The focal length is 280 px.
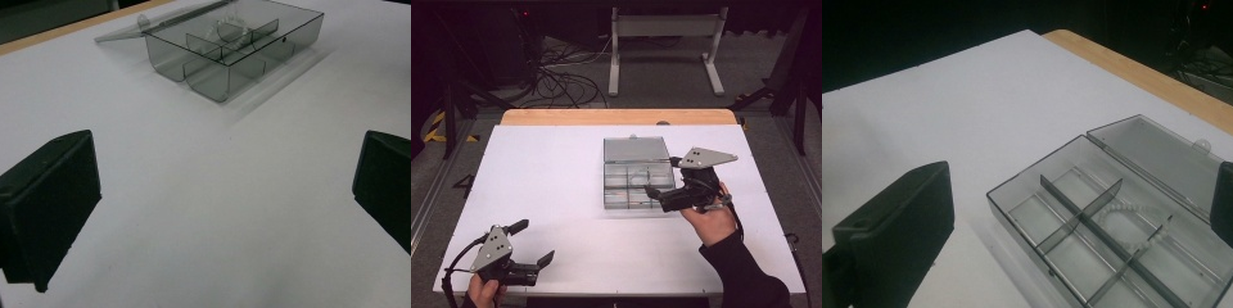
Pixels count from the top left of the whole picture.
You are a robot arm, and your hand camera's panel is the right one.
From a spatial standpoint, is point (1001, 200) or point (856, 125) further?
point (856, 125)

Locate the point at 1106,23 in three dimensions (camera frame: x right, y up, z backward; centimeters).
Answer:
(41.8, 68.9, -143.9)

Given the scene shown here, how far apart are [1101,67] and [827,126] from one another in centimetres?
45.3

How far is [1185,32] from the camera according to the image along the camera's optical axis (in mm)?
1611

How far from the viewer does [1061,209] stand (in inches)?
11.16

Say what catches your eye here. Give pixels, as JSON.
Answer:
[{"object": "white bead bracelet", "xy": [1131, 222]}]

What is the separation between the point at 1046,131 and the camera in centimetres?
37.8

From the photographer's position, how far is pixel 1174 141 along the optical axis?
34.4 centimetres

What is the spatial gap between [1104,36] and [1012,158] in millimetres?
1371

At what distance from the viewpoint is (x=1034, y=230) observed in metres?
0.272

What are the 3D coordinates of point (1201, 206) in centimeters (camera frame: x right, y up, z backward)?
(18.1, -5.4, -27.6)

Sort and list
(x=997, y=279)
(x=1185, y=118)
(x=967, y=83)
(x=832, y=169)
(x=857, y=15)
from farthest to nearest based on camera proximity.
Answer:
1. (x=857, y=15)
2. (x=967, y=83)
3. (x=1185, y=118)
4. (x=832, y=169)
5. (x=997, y=279)

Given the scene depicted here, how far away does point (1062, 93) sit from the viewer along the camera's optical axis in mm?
441

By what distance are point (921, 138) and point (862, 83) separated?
19.7 centimetres

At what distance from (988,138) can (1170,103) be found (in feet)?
0.892

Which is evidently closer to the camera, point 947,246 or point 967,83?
point 947,246

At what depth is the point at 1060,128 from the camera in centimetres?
38.1

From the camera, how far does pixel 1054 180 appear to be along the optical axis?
0.312 meters
